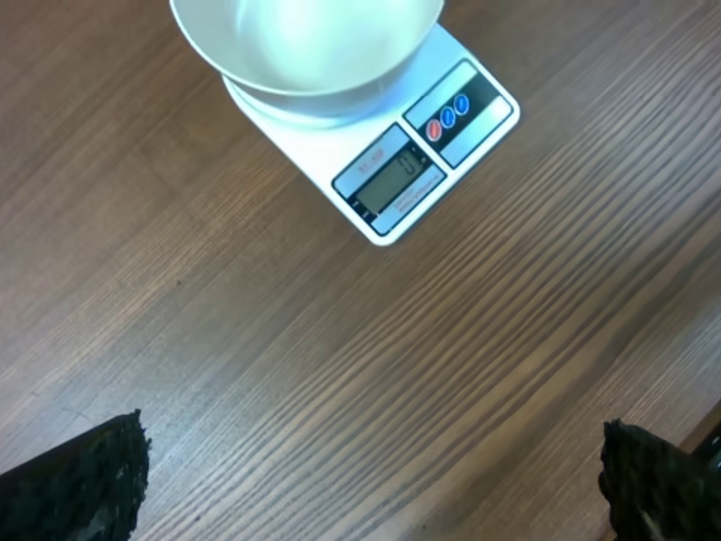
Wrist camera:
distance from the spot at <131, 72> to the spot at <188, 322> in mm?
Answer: 204 millimeters
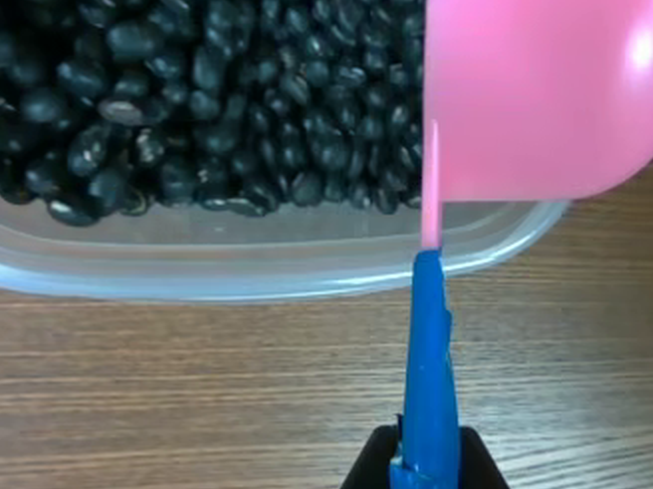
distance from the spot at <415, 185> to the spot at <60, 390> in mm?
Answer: 126 millimeters
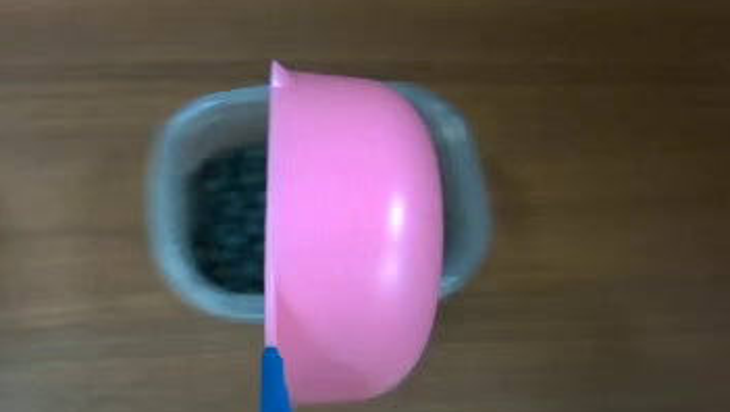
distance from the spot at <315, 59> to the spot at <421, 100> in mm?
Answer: 110 millimeters
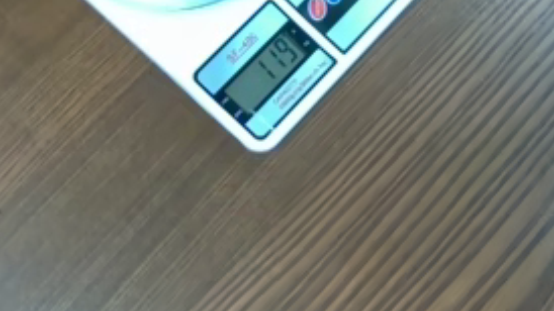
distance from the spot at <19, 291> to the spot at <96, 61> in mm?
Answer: 140 millimeters
